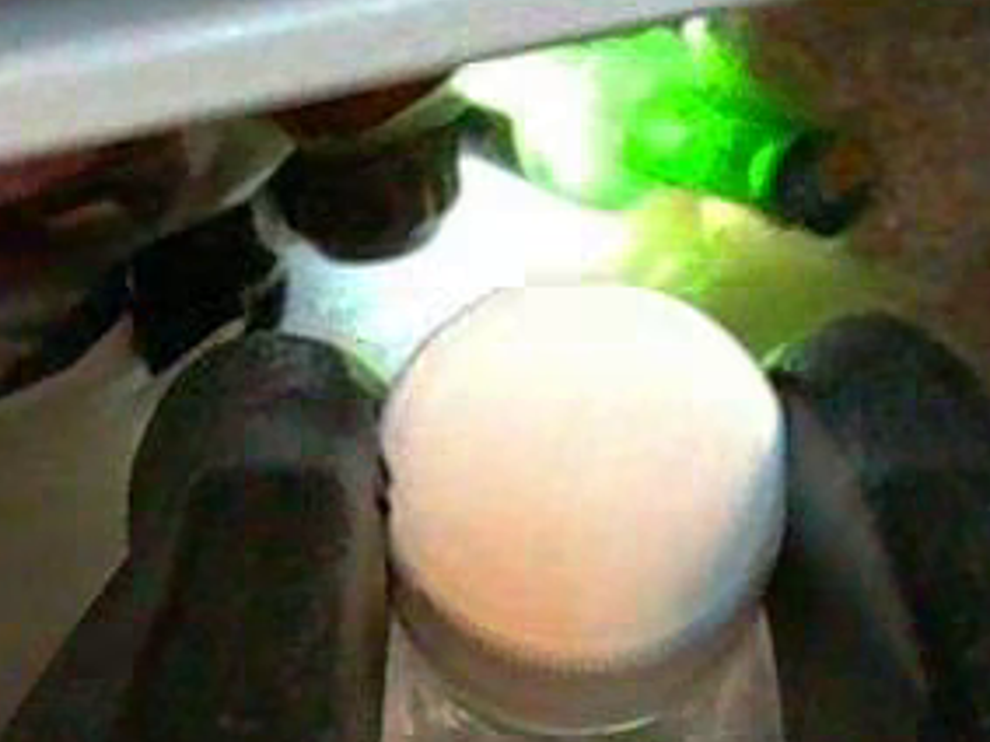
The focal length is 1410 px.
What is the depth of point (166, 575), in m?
0.071
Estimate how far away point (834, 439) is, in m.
0.083
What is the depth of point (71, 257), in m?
0.391
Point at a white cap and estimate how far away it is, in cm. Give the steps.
Pixel: (582, 439)
Edge pixels: (582, 288), (582, 729)
Size in pixels = 729 - 288 = 441 px
Physical size ≈ 2.9 cm
Depth = focal length × physical size / size in pixels = 1410 × 2.9 / 441 = 9.3 cm
